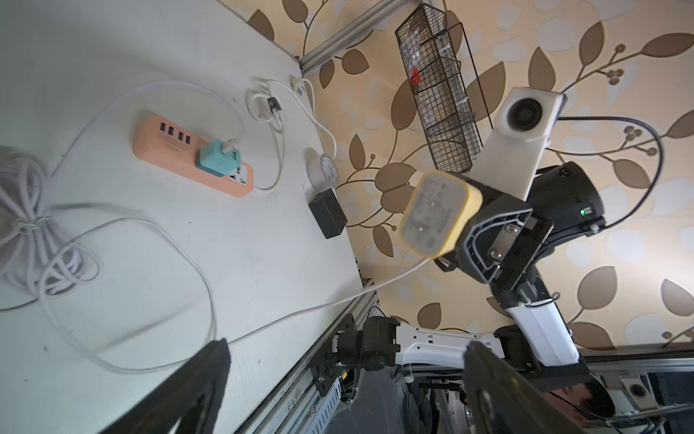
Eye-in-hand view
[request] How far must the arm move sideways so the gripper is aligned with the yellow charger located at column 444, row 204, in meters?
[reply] Right: 0.061 m.
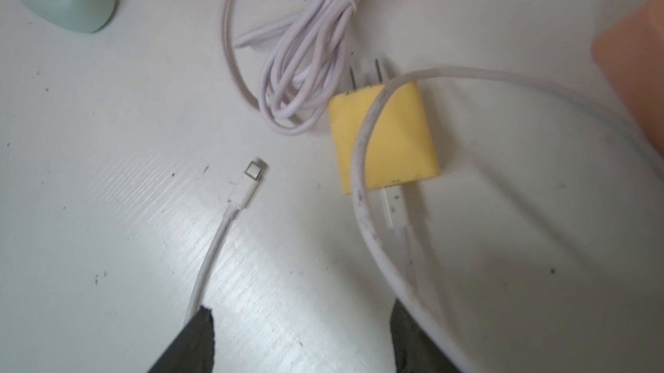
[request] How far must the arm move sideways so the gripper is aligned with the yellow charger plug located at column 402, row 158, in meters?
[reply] Right: 0.043 m.
